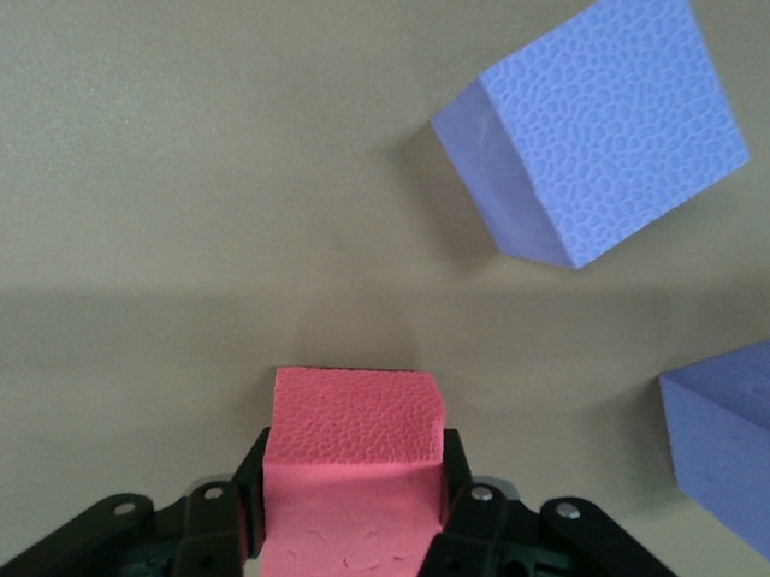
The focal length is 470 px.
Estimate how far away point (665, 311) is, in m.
0.198
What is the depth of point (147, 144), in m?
0.164
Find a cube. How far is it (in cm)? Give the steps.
Position in the image: (594, 129)
Opposite edges: (540, 38), (652, 222)
Size in pixels = √((652 − 540)² + (222 − 38)²) = 215 px
Actual size ≈ 5.7 cm
Distance = focal length × actual size / size in pixels = 470 × 5.7 / 215 = 12.5 cm
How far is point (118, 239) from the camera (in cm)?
16.9
